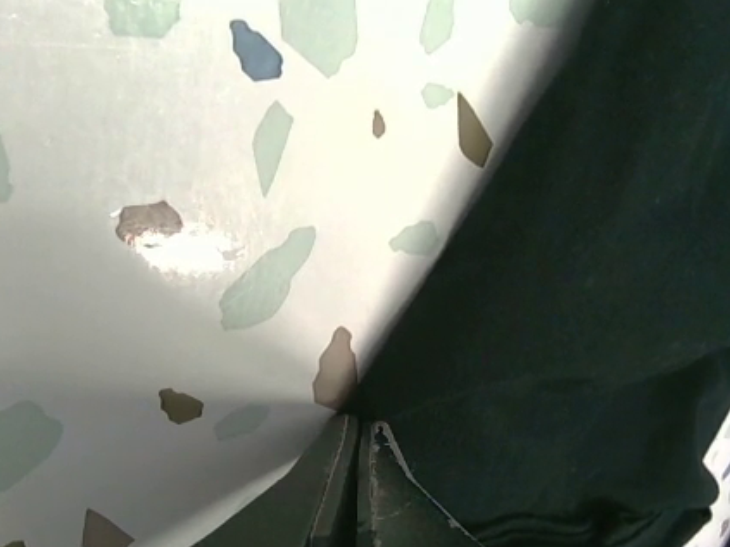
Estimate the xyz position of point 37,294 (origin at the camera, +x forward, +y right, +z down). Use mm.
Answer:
(101, -48, 3)

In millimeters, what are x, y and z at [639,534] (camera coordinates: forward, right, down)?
(260, 111, 105)

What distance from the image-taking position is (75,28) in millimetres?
92

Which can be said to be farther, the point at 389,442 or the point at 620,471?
the point at 620,471

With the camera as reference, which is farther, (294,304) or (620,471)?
(620,471)

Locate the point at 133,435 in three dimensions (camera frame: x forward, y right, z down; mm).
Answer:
(120, -41, 29)

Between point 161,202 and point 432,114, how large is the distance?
57 millimetres

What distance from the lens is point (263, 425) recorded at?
13.7cm

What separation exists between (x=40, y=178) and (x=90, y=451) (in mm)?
48

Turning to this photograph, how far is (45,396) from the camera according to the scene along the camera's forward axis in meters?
0.107

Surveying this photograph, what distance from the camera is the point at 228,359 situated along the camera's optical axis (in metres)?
0.126

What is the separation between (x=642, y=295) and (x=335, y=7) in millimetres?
124

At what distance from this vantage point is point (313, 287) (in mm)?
133

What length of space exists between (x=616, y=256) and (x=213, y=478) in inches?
4.58

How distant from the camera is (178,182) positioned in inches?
4.27

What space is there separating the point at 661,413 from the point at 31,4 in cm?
23.5

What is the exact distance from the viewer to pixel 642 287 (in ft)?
0.620

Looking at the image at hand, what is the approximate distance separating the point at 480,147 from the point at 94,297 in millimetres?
85

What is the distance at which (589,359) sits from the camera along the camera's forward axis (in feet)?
0.599

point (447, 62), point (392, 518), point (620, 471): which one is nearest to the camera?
point (392, 518)

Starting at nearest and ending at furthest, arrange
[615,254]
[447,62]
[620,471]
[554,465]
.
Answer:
[447,62] < [615,254] < [554,465] < [620,471]

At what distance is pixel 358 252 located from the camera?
137 mm

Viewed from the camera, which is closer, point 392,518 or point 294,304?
point 392,518
